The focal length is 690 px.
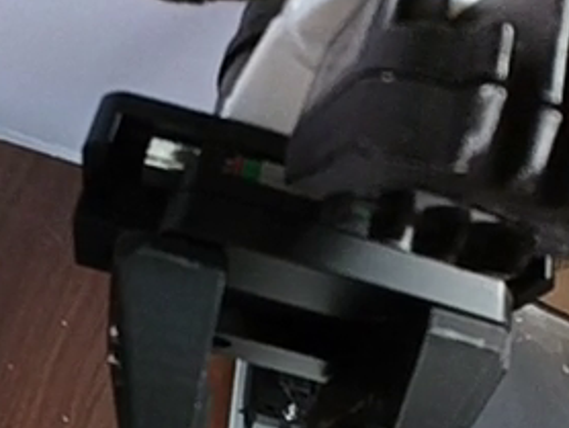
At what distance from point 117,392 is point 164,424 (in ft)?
0.037

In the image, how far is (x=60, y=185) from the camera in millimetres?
640

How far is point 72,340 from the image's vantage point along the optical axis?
0.504 m

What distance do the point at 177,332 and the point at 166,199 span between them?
3.0cm

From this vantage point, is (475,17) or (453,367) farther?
(453,367)

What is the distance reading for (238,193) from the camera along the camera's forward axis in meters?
0.125

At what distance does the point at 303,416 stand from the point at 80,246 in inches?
16.41

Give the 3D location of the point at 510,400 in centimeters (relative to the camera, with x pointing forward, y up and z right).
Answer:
(66.6, -18.6, 23.6)

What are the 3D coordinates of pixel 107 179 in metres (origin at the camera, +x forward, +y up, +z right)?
(0.134, 0.007, -0.035)

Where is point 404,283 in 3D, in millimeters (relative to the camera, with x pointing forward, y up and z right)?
(124, -12, 22)

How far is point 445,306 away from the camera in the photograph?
12.5cm

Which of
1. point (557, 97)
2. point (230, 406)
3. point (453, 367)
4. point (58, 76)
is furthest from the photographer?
point (58, 76)

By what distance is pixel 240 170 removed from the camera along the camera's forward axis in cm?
12.9

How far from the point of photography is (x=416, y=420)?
120mm

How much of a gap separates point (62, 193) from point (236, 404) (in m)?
0.267

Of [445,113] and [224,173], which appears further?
[224,173]

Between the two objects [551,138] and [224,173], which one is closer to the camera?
[551,138]

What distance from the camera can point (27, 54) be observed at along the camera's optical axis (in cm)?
67.7

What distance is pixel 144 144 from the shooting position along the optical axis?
0.133 meters

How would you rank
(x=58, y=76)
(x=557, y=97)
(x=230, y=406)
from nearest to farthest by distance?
(x=557, y=97) < (x=230, y=406) < (x=58, y=76)

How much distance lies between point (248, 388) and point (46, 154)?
0.318m

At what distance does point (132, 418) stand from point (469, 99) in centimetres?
8.6

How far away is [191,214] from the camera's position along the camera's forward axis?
4.79 inches
